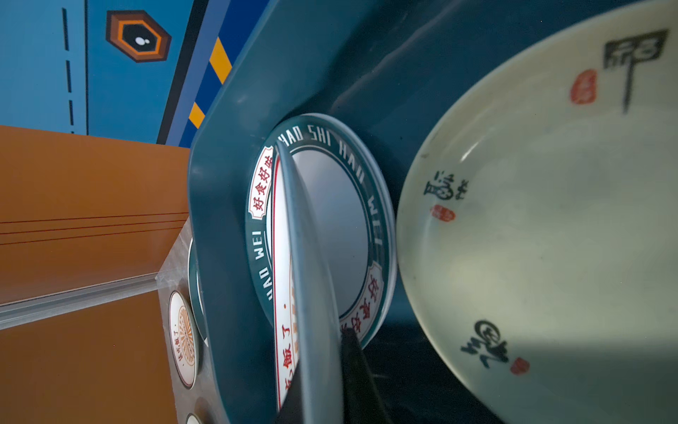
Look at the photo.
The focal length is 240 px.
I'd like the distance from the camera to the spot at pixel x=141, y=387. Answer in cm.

The depth is 63.3 cm.

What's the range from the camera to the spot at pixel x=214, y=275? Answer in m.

The depth is 0.234 m.

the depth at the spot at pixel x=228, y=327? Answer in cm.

Estimated at 22.8 cm.

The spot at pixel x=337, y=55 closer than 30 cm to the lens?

yes

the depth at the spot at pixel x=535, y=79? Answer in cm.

9.2 cm or so.

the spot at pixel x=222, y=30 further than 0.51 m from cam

no

